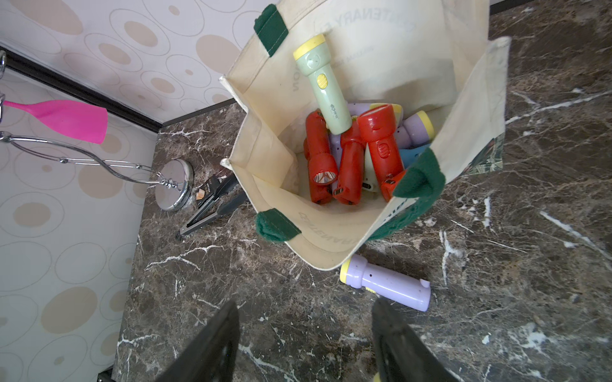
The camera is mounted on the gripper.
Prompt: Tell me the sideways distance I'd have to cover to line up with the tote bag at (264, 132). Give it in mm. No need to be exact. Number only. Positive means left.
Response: 51

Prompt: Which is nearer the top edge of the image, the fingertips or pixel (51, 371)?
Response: the fingertips

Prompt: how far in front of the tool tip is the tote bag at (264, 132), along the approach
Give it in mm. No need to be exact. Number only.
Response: 200

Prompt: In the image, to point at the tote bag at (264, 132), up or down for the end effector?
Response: up

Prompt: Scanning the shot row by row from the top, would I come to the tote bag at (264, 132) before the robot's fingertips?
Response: yes

